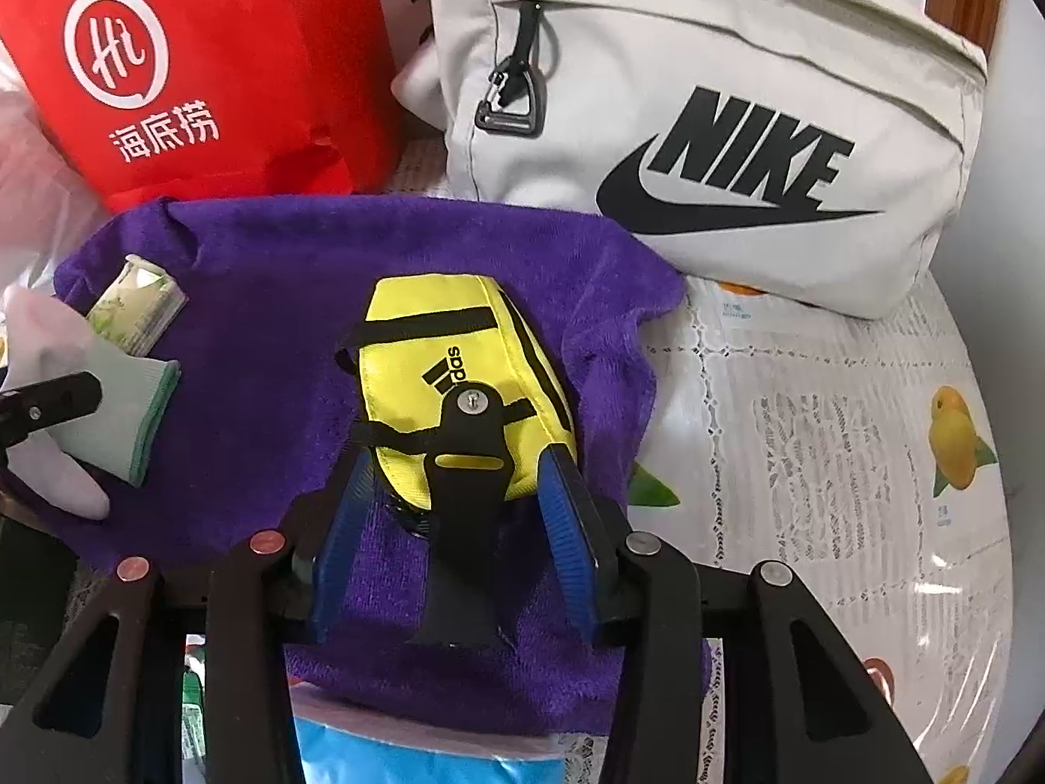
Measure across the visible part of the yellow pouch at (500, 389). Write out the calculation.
True size: about 9.4 cm
Endpoints: (367, 314), (574, 431)
Size in pixels = sqrt((574 - 367)^2 + (431 - 314)^2) = 238 px
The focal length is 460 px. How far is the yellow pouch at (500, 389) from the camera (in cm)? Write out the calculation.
Distance = focal length * true size / size in pixels = 460 * 9.4 / 238 = 18.2 cm
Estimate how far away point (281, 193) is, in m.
0.247
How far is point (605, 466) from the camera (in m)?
0.144
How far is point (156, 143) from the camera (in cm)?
22.2
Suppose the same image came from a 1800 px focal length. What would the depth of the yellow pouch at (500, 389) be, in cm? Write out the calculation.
Distance = focal length * true size / size in pixels = 1800 * 9.4 / 238 = 71.1 cm
